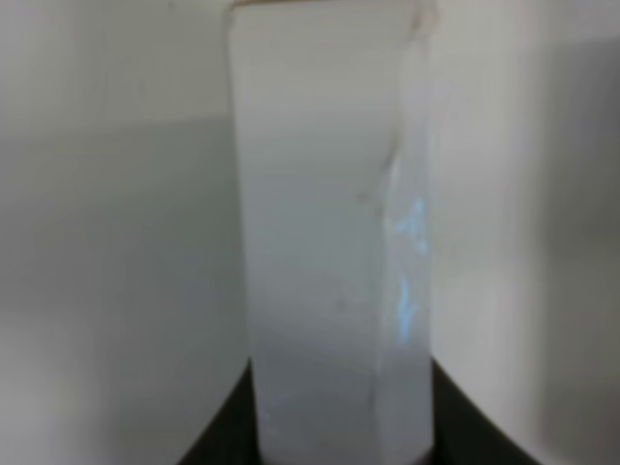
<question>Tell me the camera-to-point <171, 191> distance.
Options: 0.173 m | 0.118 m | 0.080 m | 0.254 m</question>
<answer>0.173 m</answer>
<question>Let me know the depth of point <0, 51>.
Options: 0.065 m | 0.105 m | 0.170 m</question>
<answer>0.170 m</answer>
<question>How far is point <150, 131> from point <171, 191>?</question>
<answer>0.017 m</answer>
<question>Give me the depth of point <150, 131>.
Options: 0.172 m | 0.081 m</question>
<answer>0.172 m</answer>
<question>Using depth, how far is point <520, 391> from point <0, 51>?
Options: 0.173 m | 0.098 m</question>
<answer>0.173 m</answer>
